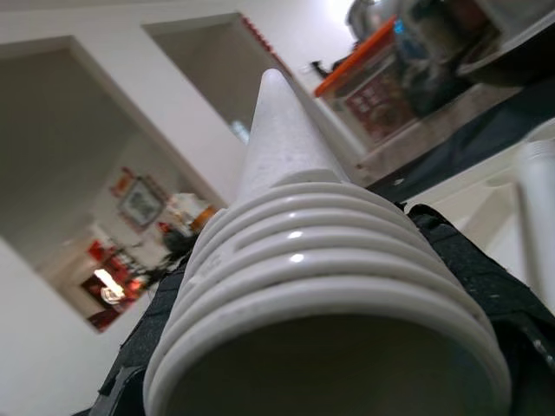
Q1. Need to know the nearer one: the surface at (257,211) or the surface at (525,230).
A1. the surface at (257,211)

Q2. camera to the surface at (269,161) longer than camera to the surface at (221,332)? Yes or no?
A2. yes

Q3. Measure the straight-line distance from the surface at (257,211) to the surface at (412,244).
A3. around 0.030 metres

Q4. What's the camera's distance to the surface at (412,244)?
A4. around 0.065 metres

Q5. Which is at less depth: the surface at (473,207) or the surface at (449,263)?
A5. the surface at (449,263)

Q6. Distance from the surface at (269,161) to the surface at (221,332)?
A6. around 0.044 metres

